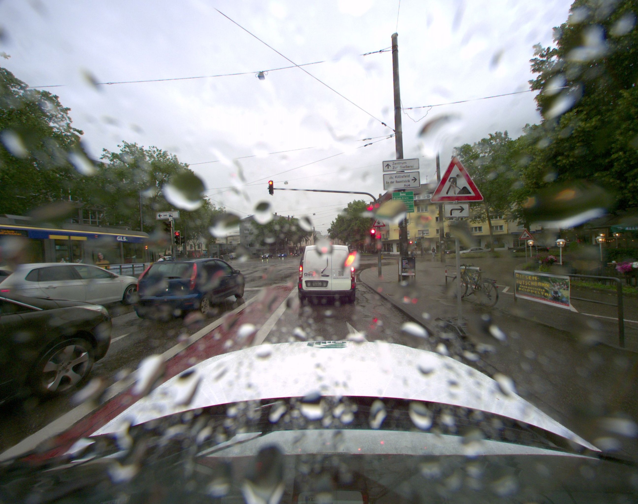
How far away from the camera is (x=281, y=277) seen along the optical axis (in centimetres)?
693

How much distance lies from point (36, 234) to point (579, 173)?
91.0ft

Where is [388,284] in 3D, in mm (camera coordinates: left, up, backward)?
(-3036, -1555, -11085)

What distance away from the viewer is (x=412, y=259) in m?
11.5

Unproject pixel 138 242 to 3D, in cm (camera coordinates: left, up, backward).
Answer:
(1172, 53, -1513)

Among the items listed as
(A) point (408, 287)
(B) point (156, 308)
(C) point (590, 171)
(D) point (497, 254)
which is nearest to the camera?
(B) point (156, 308)

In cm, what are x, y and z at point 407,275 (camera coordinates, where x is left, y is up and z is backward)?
(-409, -120, -1160)

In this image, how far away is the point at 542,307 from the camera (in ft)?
22.5

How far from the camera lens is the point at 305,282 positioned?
6.97 metres

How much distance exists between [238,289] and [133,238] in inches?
442

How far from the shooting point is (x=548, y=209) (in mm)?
16037

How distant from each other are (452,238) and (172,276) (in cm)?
5787

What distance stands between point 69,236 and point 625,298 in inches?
928

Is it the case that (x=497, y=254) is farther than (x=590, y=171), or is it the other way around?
(x=497, y=254)

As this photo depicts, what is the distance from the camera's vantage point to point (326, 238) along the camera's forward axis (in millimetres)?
6978

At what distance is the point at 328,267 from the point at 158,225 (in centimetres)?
4785

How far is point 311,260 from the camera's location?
276 inches

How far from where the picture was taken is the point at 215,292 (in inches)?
244

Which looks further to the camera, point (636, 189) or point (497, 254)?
point (497, 254)

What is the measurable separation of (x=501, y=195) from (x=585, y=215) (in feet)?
72.6

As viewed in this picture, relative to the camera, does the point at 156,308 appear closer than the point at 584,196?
Yes

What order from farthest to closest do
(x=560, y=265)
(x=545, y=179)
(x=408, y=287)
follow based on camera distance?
(x=545, y=179) → (x=560, y=265) → (x=408, y=287)

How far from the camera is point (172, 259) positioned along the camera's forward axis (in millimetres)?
5622
